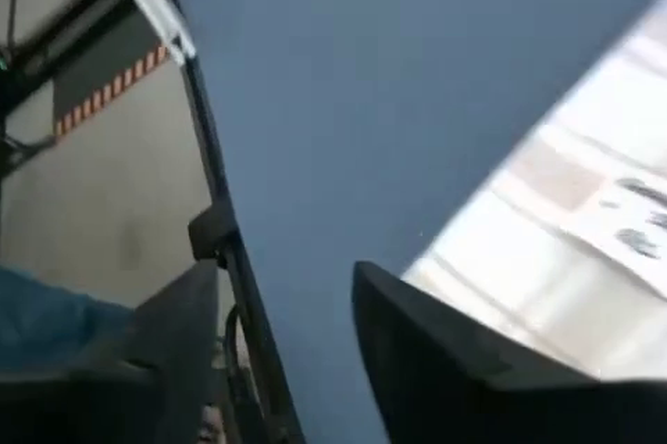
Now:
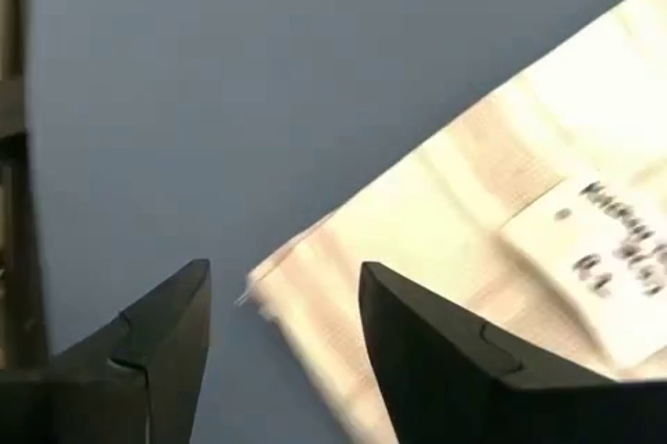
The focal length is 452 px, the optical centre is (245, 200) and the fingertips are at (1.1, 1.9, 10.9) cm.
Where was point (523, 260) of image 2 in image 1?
[588, 246]
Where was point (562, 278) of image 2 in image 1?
[613, 252]
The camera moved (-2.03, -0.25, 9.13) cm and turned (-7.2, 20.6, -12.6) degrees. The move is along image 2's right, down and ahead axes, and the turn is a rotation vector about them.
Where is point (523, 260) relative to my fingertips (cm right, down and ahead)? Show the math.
Same point in image 1: (588, 246)
Lens distortion: small
With the camera's turn undone = (588, 246) rotated by (7.2, -20.6, 12.6) degrees = (370, 231)
Parallax in x = 370 - 523 = -153 px
Pixels from centre = 370 - 245 = 125 px
Depth = (focal length * move right - pixels from centre * move ahead) / parallax = (452 * (-2.03) - 125 * 9.13) / (-153) = (-917.56 - 1141.25) / (-153) = -2058.81 / (-153) = 13.5 cm
Right of the camera = (x - centre x) * depth / focal length = (523 - 245) * 13.5 / 452 = 8.3 cm
Down from the camera = (y - centre y) * depth / focal length = (260 - 200) * 13.5 / 452 = 1.8 cm
Offset = (right, down, depth) - fingertips = (8.3, 1.8, 13.5) - (1.1, 1.9, 10.9) = (7.2, -0.1, 2.6) cm
If I closed now, would that point be between the fingertips? no
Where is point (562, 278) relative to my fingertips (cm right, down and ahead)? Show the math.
Same point in image 1: (613, 252)
Lens distortion: small
With the camera's turn undone = (613, 252) rotated by (7.2, -20.6, 12.6) degrees = (385, 239)
Parallax in x = 385 - 562 = -177 px
Pixels from centre = 385 - 245 = 140 px
Depth = (focal length * move right - pixels from centre * move ahead) / parallax = (452 * (-2.03) - 140 * 9.13) / (-177) = (-917.56 - 1278.2) / (-177) = -2195.76 / (-177) = 12.4 cm
Right of the camera = (x - centre x) * depth / focal length = (562 - 245) * 12.4 / 452 = 8.7 cm
Down from the camera = (y - centre y) * depth / focal length = (278 - 200) * 12.4 / 452 = 2.1 cm
Offset = (right, down, depth) - fingertips = (8.7, 2.1, 12.4) - (1.1, 1.9, 10.9) = (7.6, 0.2, 1.5) cm
If I closed now, would that point be between the fingertips? no
